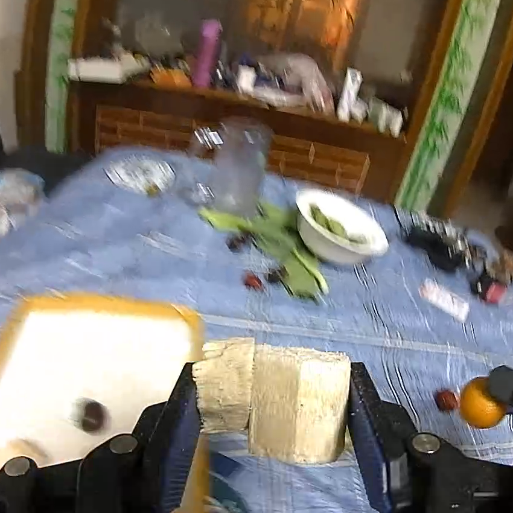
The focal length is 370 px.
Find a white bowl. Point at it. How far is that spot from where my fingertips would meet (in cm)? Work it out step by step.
Where the fingertips would meet: pixel (273, 371), depth ≈ 13.1 cm
White bowl: pixel (325, 245), depth ≈ 51.3 cm
Ahead = object depth − fingertip depth = 51.3 − 13.1 = 38.2 cm
Right of the fingertips ≈ 7.0 cm
Down from the fingertips ≈ -7.5 cm
Distance = √(ahead² + right² + down²) = √(38.2² + 7.0² + (-7.5)²) = 39.6 cm
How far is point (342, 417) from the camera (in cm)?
10.3
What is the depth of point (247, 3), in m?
1.049
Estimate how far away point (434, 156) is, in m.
1.332
